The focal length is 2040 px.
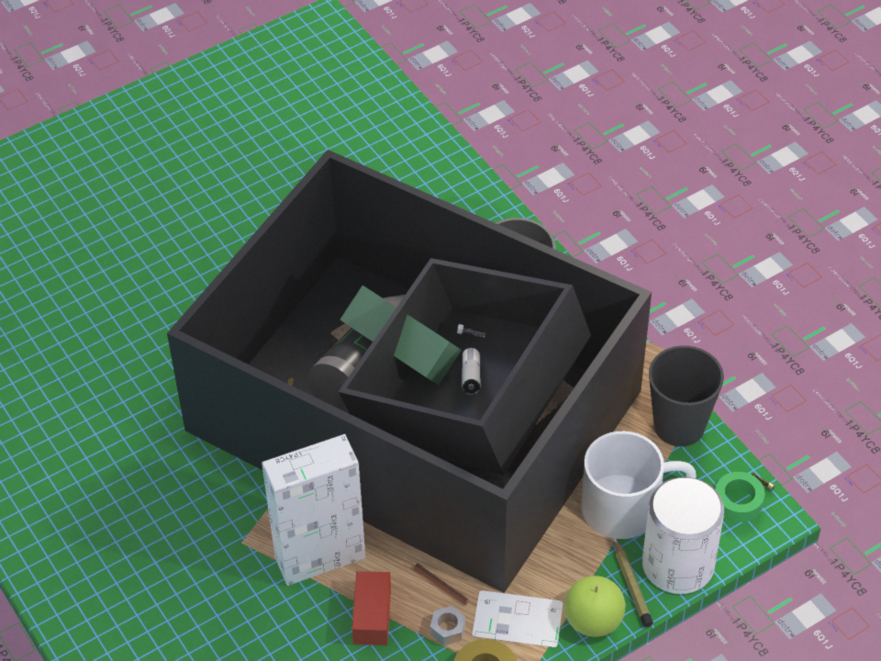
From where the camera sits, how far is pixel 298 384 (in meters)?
2.245

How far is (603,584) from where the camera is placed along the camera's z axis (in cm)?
202.1

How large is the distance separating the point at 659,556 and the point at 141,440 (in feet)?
1.896

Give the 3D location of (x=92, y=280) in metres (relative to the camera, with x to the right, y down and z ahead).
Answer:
(-0.401, -0.058, 2.347)

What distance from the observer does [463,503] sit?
6.544 ft

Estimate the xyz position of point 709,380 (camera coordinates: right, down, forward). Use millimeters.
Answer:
(287, 53, 2169)

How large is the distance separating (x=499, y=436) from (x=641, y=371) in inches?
10.72

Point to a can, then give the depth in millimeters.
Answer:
(682,535), 1993 millimeters

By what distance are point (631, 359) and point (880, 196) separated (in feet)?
5.100

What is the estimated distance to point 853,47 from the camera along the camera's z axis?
3.804 metres

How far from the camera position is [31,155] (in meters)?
2.472

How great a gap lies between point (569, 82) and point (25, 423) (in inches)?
69.78

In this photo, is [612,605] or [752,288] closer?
[612,605]

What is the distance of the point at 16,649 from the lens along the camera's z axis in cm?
302.3

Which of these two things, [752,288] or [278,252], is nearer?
[278,252]

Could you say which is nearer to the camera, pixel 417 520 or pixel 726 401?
pixel 417 520

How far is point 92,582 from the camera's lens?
2094 mm

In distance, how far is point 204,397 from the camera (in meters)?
2.132
